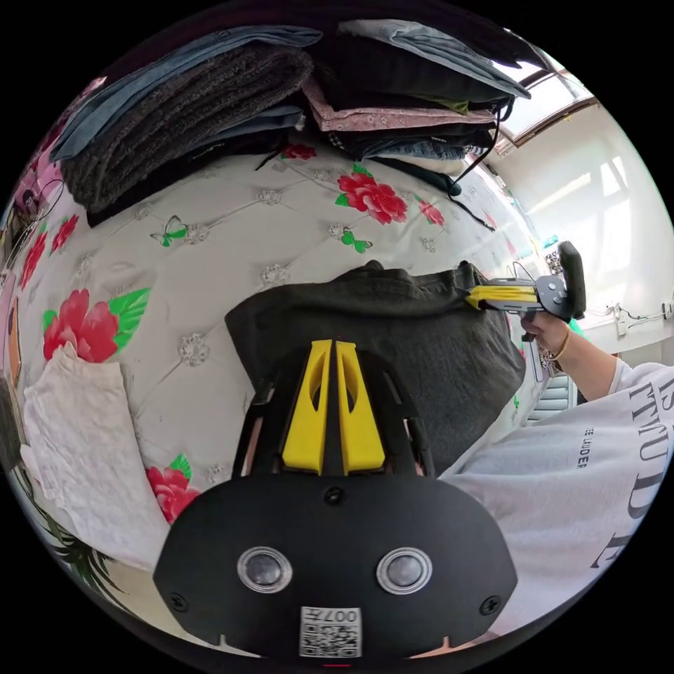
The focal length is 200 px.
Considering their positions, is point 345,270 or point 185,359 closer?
point 185,359

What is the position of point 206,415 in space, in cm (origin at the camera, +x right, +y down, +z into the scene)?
(-14.2, 7.8, 17.6)

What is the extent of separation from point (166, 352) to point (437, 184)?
0.748 metres

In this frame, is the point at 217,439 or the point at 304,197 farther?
the point at 304,197

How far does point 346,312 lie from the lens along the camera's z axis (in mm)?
246

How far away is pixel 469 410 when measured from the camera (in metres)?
0.290

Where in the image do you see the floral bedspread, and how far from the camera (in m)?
(232, 232), 0.219 m

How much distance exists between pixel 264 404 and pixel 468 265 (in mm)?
488

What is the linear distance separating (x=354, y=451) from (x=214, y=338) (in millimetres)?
198

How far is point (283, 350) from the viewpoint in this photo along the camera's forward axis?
0.206 m

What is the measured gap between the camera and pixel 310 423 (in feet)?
0.238

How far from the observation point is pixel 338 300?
0.243m

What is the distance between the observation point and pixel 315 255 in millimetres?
259

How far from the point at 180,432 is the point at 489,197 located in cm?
150.2

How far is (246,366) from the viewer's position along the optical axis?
19.8 centimetres

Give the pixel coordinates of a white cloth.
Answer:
[77,435]

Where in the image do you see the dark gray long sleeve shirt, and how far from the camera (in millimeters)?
(394,330), 271 millimeters

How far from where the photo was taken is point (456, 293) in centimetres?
35.0

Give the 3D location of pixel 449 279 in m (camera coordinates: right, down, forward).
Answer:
(0.222, -0.126, 0.349)
